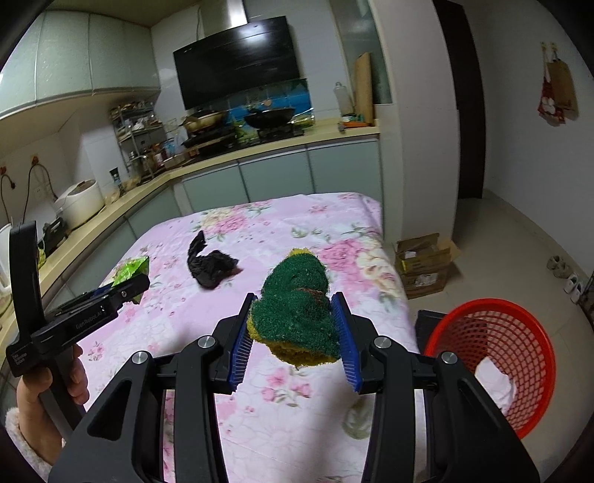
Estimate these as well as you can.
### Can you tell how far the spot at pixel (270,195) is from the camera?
approximately 1210 mm

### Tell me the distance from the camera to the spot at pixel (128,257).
approximately 502 mm

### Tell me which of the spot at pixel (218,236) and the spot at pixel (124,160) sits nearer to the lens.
the spot at pixel (218,236)

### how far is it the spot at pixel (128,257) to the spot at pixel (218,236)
approximately 289 mm

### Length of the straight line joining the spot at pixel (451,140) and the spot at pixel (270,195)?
approximately 957 mm

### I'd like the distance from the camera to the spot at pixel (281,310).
approximately 92 mm

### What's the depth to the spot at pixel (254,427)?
approximately 158 mm

